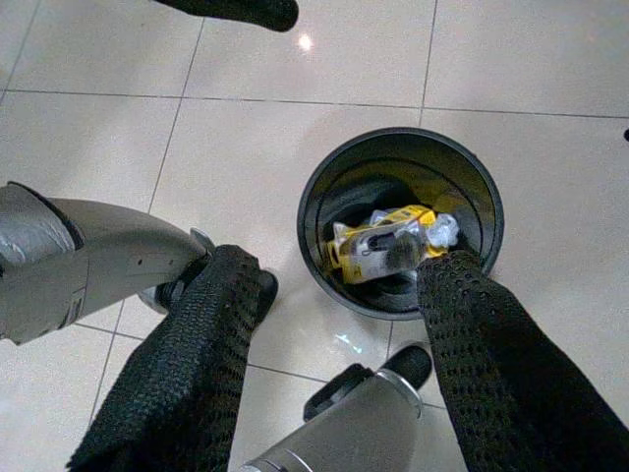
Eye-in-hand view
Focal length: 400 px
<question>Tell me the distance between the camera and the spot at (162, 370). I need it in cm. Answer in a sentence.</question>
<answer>The depth is 6.0 cm.</answer>
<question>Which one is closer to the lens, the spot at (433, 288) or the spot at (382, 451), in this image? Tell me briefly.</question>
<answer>The spot at (433, 288).</answer>
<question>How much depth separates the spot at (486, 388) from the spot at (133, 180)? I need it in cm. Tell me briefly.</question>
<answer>79.8 cm.</answer>
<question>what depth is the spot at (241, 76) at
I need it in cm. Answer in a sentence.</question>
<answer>The depth is 86.7 cm.</answer>
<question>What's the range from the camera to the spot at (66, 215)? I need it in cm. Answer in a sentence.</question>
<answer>I'd say 27.0 cm.</answer>
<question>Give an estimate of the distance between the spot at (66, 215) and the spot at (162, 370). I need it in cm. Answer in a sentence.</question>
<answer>I get 25.9 cm.</answer>
